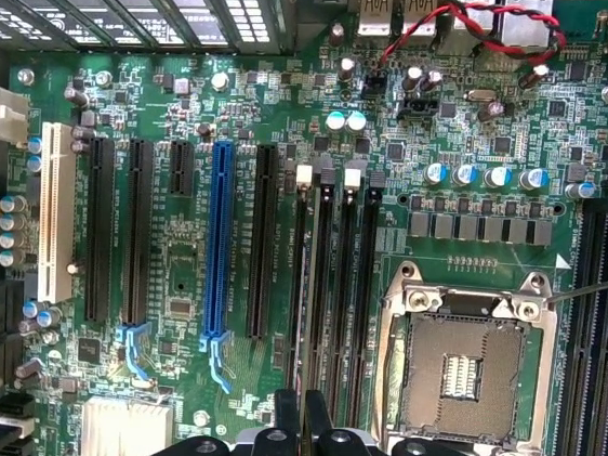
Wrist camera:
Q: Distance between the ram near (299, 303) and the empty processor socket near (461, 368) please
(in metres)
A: About 0.081 metres
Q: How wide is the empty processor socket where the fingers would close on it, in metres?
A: About 0.048 metres
